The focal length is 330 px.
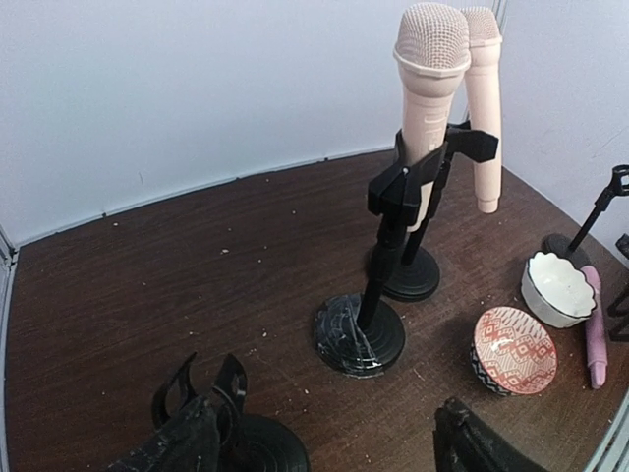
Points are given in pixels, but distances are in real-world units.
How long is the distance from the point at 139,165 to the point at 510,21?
96.5 cm

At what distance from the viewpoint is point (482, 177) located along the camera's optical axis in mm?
336

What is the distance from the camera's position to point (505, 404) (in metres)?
0.33

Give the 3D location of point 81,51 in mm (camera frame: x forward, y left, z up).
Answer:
(340, 358, 287)

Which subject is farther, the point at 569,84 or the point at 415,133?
the point at 569,84

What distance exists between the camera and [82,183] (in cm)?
46.6

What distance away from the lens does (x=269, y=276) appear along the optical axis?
17.38 inches

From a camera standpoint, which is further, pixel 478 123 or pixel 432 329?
pixel 432 329

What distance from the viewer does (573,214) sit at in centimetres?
70.1

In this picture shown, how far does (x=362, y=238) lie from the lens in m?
0.52

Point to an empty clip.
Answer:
[206,388]

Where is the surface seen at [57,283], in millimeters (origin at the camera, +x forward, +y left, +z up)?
(383, 397, -56)

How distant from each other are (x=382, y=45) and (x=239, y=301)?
578 millimetres

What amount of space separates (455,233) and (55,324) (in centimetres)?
64.2

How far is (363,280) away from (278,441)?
24.5cm

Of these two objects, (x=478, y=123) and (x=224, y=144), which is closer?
(x=478, y=123)

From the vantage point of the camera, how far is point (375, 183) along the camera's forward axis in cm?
22.7

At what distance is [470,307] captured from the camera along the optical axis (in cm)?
43.2
